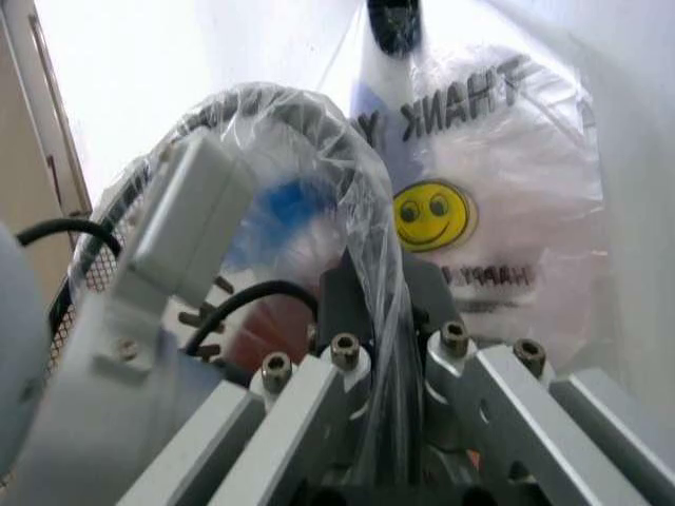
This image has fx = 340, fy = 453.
- pixel (489,164) camera range (mm): 339
- pixel (357,106) camera distance (mm): 392
- farther object (pixel (521,380) | pixel (504,287)): pixel (504,287)
- pixel (645,252) depth (from camera) (mm): 327
